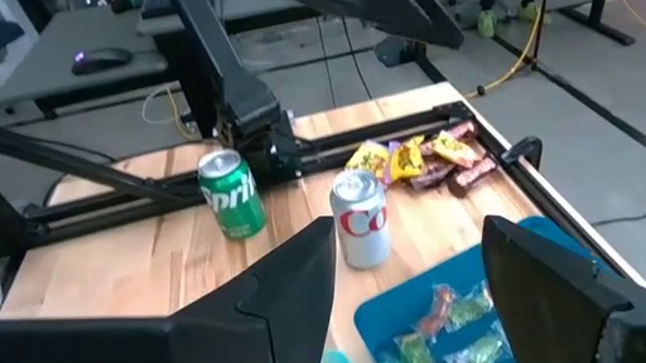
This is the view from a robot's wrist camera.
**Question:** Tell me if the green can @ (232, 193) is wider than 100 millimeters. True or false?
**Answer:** false

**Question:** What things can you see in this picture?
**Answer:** There are two drink cans, a pile of wrapped snacks, a blue tray holding small clear packets, a wooden tabletop, black metal bars, a computer mouse and some cables.

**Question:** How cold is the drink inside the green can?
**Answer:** I can't tell the drink's temperature from a photo.

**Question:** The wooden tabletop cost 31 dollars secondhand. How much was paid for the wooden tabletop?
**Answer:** 31 dollars

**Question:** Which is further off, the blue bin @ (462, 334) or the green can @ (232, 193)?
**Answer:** the green can

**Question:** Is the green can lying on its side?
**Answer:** No, it's upright.

